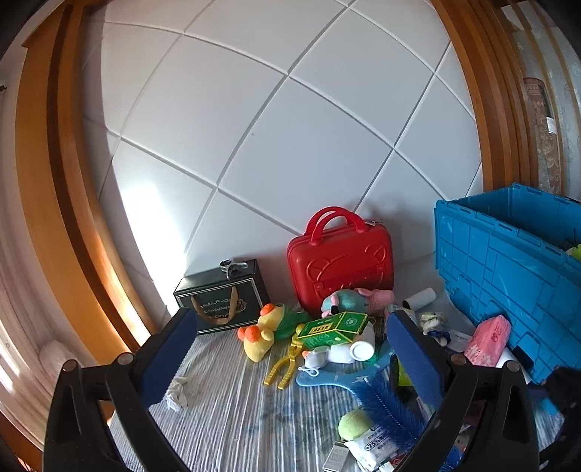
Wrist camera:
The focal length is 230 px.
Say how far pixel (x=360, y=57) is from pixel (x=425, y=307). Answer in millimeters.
820
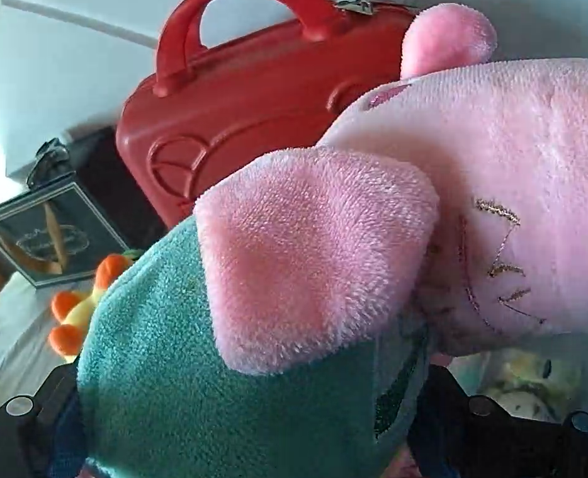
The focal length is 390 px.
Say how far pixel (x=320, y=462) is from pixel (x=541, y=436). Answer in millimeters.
52
